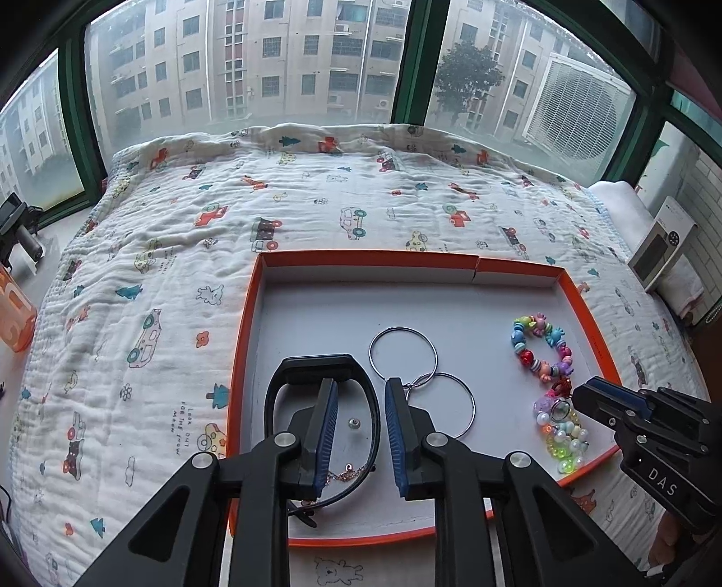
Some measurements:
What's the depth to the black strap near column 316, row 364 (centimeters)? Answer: 15.6
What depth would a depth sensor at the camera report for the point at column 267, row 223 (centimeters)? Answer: 26.3
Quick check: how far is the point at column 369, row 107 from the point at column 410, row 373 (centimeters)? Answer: 43.0
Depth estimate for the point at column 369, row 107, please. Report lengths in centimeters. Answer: 37.1
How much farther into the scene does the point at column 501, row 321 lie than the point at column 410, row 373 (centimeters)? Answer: 3.7
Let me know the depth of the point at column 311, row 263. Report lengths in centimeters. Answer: 21.2
